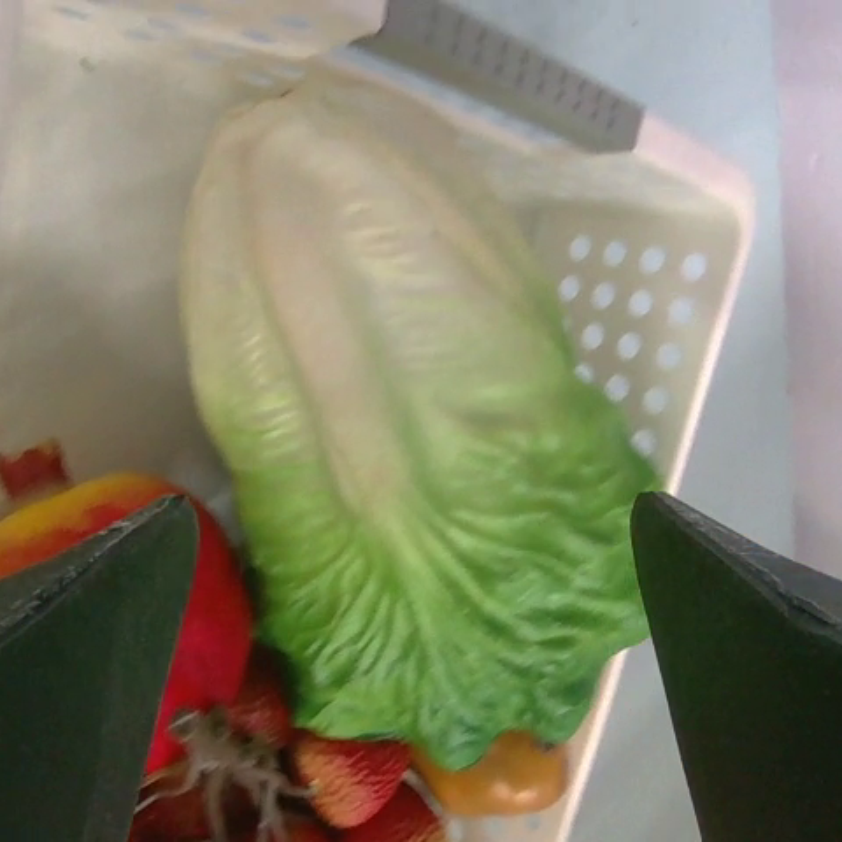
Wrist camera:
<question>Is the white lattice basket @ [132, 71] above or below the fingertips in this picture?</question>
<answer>Above</answer>
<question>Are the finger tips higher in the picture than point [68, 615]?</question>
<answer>Yes</answer>
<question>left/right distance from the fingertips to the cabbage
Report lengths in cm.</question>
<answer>0.7 cm to the right</answer>
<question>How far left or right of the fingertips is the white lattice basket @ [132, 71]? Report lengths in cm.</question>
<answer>7.1 cm to the left</answer>
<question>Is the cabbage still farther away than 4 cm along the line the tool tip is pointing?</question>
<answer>No</answer>
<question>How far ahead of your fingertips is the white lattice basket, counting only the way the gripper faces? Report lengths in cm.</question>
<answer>About 11.0 cm</answer>
